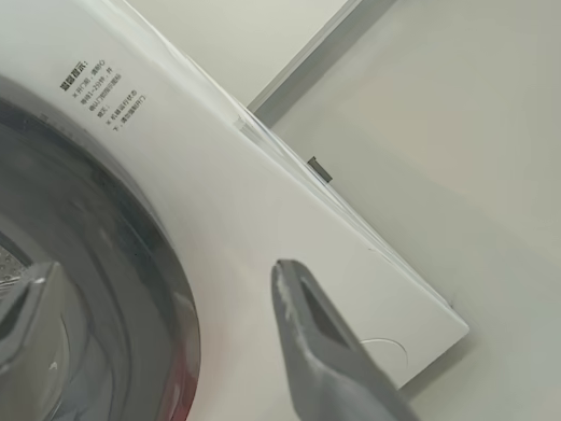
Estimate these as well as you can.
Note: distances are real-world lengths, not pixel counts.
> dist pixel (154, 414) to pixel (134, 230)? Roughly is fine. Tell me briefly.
I get 18 cm.
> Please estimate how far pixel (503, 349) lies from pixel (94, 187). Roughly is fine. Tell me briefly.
About 44 cm.
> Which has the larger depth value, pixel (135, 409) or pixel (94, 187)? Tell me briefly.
Looks like pixel (135, 409).
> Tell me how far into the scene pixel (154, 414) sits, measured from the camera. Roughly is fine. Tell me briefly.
It's roughly 43 cm from the lens.
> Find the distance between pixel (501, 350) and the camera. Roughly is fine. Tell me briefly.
Around 56 cm.
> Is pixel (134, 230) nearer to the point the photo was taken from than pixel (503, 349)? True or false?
true
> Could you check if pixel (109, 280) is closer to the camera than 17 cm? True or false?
false
